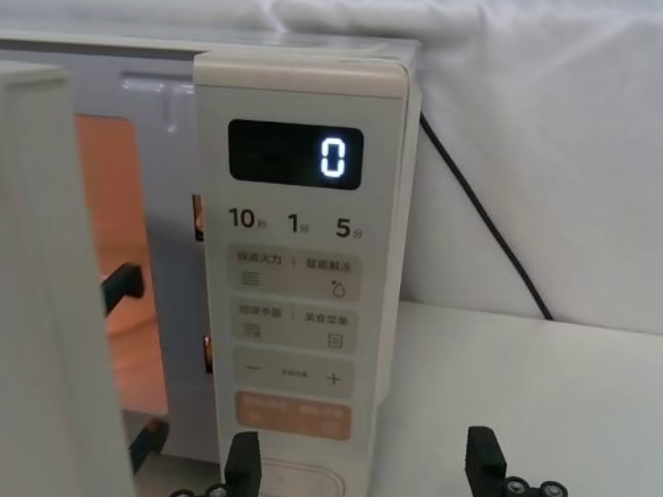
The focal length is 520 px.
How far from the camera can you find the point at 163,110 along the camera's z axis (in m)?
0.210

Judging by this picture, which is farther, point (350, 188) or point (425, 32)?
point (425, 32)

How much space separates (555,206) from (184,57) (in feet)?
1.248

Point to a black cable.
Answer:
(493, 228)

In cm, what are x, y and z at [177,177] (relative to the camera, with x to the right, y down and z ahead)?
(-6.5, -3.0, 22.1)

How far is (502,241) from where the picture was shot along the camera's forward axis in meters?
0.503

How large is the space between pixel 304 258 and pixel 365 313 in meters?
0.037

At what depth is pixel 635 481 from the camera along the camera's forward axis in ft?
1.110

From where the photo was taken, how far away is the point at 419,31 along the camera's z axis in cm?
43.5

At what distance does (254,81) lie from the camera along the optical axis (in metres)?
0.199

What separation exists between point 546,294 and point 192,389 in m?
0.378

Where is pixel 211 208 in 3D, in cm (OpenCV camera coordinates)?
(-5.1, -1.7, 22.4)

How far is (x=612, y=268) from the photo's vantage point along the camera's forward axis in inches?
19.21

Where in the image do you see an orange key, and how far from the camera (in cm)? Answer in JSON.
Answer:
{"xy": [293, 417], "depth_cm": 26.3}

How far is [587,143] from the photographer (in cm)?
44.8

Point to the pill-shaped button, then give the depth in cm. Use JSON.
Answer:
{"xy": [293, 484], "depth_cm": 28.4}

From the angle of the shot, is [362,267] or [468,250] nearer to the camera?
[362,267]

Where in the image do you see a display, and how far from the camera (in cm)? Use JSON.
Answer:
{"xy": [296, 156], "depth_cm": 20.8}

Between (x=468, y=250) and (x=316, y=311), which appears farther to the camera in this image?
(x=468, y=250)

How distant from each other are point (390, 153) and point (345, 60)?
0.039m

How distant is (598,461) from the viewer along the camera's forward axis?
1.162 ft
